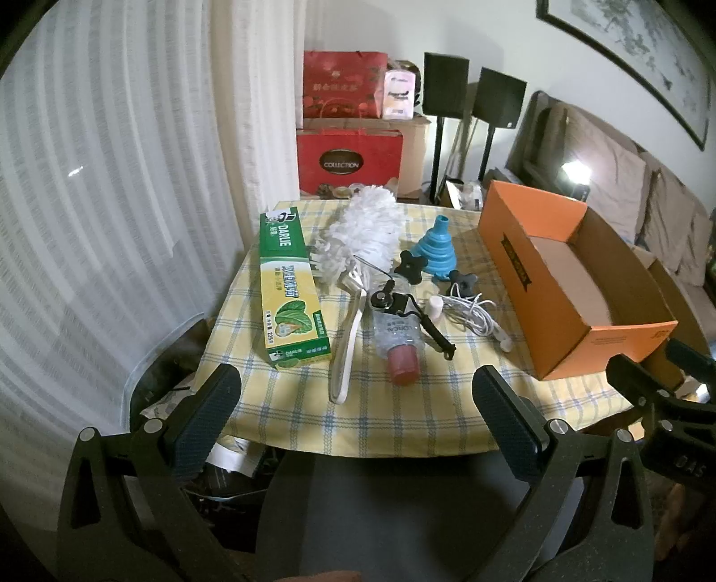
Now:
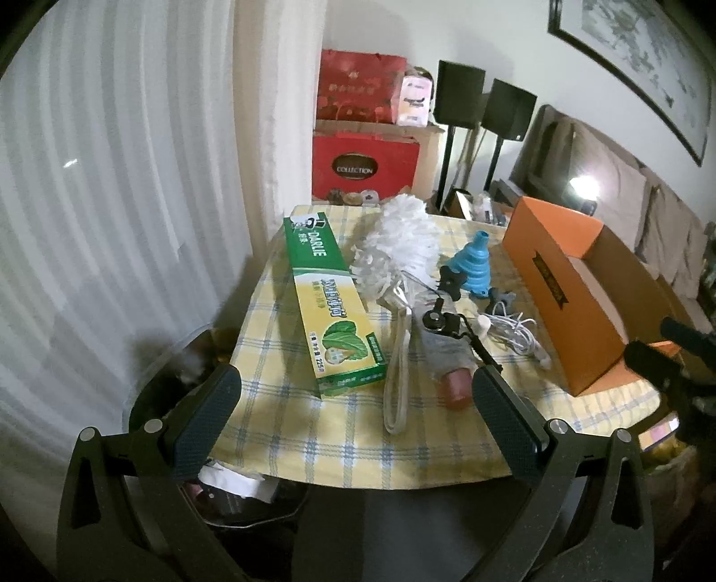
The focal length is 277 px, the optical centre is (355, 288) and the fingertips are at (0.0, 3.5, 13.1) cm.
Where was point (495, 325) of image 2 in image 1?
[452, 306]
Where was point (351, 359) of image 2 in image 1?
[296, 333]
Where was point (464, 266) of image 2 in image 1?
[426, 250]
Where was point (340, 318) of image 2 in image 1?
[293, 298]
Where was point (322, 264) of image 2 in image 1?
[286, 253]
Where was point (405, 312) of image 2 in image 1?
[360, 294]
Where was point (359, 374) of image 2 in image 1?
[303, 346]
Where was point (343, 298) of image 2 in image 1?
[298, 281]
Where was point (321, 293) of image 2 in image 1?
[281, 277]
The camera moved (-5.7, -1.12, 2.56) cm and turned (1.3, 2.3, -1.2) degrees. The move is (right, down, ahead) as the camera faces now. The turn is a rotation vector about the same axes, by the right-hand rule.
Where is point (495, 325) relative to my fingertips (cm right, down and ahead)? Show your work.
In image 1: (452, 306)
Lens distortion: too large to triangulate
Depth by eye ≈ 27.5 cm
Right of the camera ≈ 15.4 cm
Down from the camera ≈ 4.0 cm
Offset = (right, down, depth) - fingertips = (15.4, 4.0, 27.5) - (0.0, 3.5, 13.1) = (15.4, 0.5, 14.4) cm
Between the fingers? no
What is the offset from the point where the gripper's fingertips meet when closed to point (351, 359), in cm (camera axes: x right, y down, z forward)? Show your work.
In image 1: (296, 333)
Lens distortion: small
With the camera's turn undone = (296, 333) rotated by (-1.3, -2.3, 1.2) degrees = (283, 339)
Disparity in x = 283 - 351 = -68 px
Pixels from centre = 283 - 355 = -72 px
Depth = (focal length * move right - pixels from centre * move ahead) / disparity = (277 * (-5.7) - (-72) * 2.56) / (-68) = (-1578.9 - (-184.32)) / (-68) = -1394.58 / (-68) = 20.5 cm
Right of the camera = (x - centre x) * depth / focal length = (351 - 355) * 20.5 / 277 = -0.3 cm
Down from the camera = (y - centre y) * depth / focal length = (359 - 288) * 20.5 / 277 = 5.3 cm
Offset = (right, down, depth) - fingertips = (-0.3, 5.3, 20.5) - (0.0, 3.5, 13.1) = (-0.3, 1.8, 7.4) cm
Between the fingers? no
